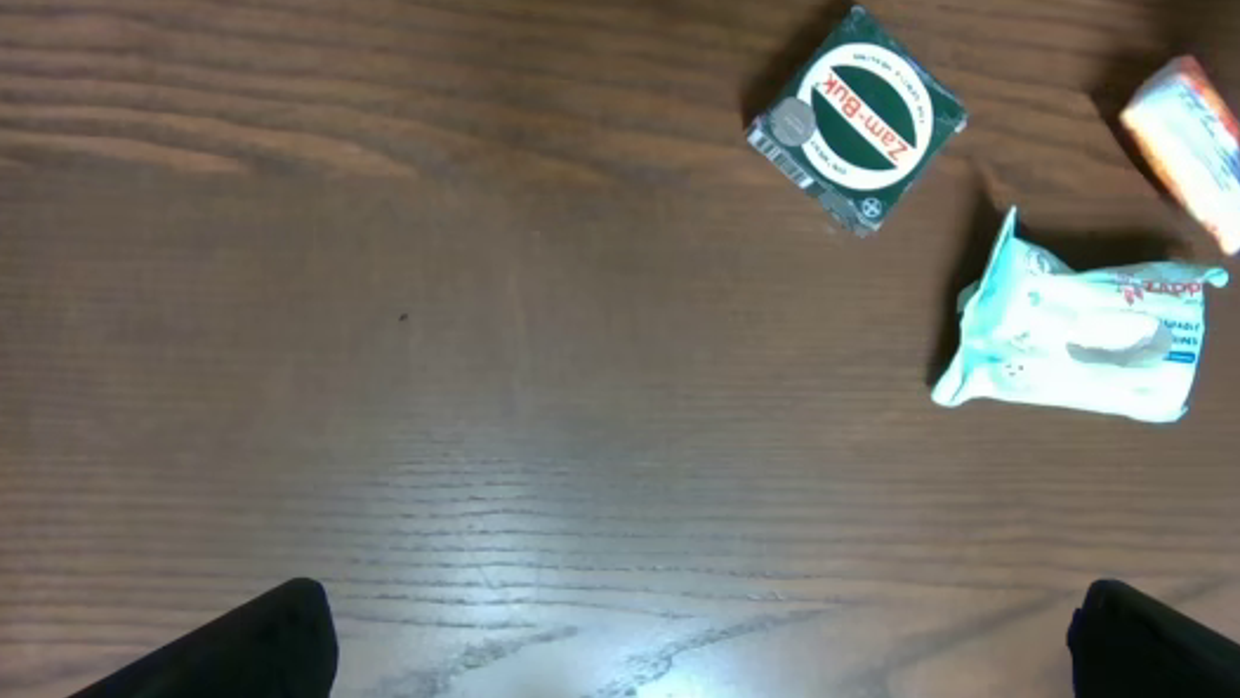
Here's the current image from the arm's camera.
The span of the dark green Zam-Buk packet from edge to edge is 6.2 centimeters.
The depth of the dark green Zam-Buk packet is 29.7 centimeters.
